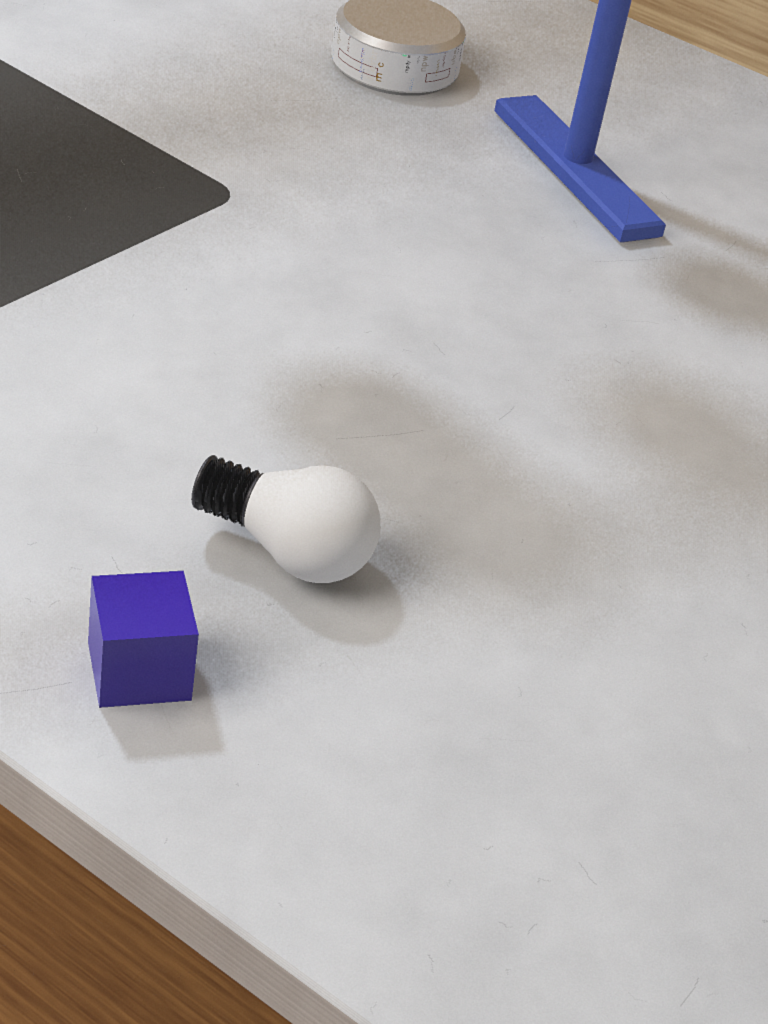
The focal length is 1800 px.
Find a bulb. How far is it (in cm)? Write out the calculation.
Location: (296, 515)
Edges: (210, 513), (380, 529)
Size in pixels = sqrt((380 - 210)^2 + (529 - 513)^2) = 171 px
True size ≈ 7.5 cm
Distance from the camera = focal length * true size / size in pixels = 1800 * 7.5 / 171 = 78.9 cm
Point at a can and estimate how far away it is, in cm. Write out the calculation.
Location: (398, 45)
Edges: (332, 48), (463, 48)
Size in pixels = 463 - 332 = 131 px
True size ≈ 8.4 cm
Distance from the camera = focal length * true size / size in pixels = 1800 * 8.4 / 131 = 115.4 cm
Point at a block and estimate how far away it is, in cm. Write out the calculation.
Location: (142, 638)
Edges: (139, 573), (147, 703)
Size in pixels = sqrt((147 - 139)^2 + (703 - 573)^2) = 130 px
True size ≈ 5.2 cm
Distance from the camera = focal length * true size / size in pixels = 1800 * 5.2 / 130 = 72.0 cm
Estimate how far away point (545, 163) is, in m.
1.10
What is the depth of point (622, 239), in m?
1.04
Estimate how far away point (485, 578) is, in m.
0.80
